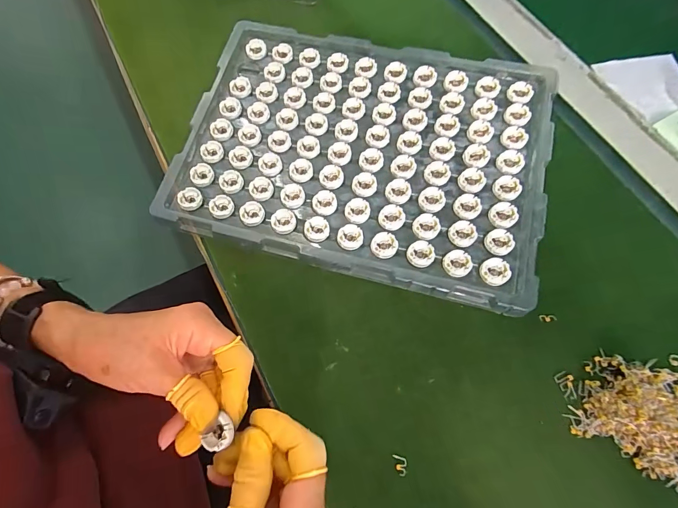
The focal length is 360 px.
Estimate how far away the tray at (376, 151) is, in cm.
34.8
